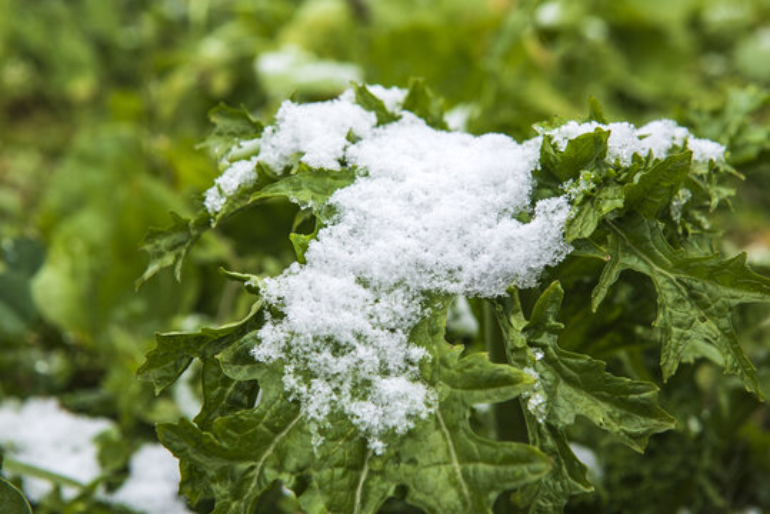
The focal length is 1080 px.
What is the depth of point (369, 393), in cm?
32.1
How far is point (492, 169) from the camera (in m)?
0.35
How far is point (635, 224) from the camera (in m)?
0.35
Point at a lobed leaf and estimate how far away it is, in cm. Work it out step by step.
Pixel: (686, 294)
Opposite edges: (610, 223), (762, 393)
Span in the image = sqrt((762 - 610)**2 + (393 - 223)**2) = 228 px
Real span ~ 7.1 cm
Distance = focal length * real span / span in the image = 1080 * 7.1 / 228 = 33.6 cm
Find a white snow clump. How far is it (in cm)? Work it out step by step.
Pixel: (409, 249)
Opposite edges: (259, 360), (666, 120)
Span in the image = sqrt((666 - 259)**2 + (360 - 120)**2) = 472 px
Real span ~ 14.9 cm
Distance = focal length * real span / span in the image = 1080 * 14.9 / 472 = 34.1 cm
